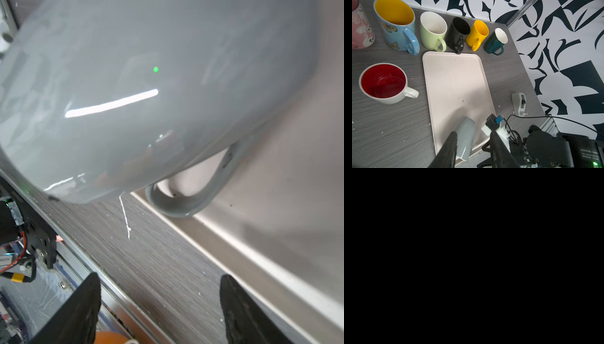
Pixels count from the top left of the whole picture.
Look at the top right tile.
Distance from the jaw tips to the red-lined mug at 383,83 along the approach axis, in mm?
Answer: 187
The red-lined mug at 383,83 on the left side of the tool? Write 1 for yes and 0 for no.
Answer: 1
